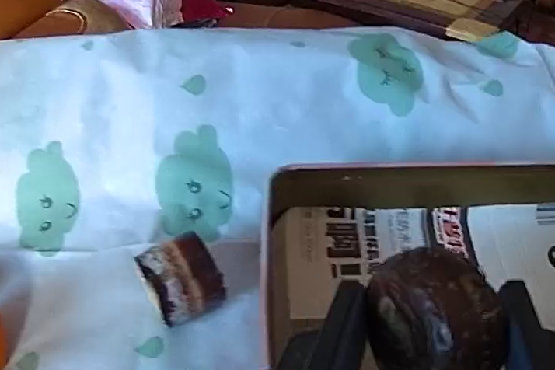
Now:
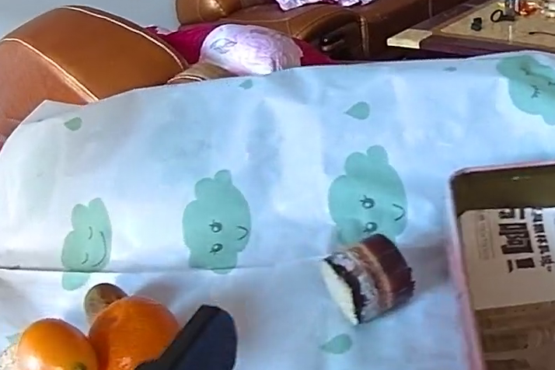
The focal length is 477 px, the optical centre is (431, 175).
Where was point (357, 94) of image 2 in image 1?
[195, 65]
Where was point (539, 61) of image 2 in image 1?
[399, 42]
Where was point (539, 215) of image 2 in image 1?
[371, 216]
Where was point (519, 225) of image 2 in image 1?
[349, 226]
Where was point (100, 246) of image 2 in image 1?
out of view
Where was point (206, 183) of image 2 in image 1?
[38, 155]
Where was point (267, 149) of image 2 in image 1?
[99, 120]
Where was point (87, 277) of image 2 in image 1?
out of view
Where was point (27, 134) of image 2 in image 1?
out of view
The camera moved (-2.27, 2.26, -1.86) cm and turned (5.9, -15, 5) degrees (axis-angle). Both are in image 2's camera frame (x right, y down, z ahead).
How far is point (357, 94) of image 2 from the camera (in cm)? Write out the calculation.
Match in image 1: (195, 65)
Lens distortion: too large to triangulate
Estimated depth ≈ 28.1 cm
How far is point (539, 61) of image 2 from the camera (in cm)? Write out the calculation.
Match in image 1: (399, 42)
Lens distortion: small
With the camera's turn undone = (399, 42) rotated by (-5.9, 15, -5) degrees = (515, 90)
Shift in y = 90 − 61 = 29 px
Pixels from centre = 90 − 175 = -85 px
Depth = (focal length × move down − pixels from centre × move ahead) ÷ shift = (477 × 2.26 − (-85) × (-1.86)) ÷ 29 = (1078.02 − 158.1) ÷ 29 = 919.92 ÷ 29 = 31.7 cm
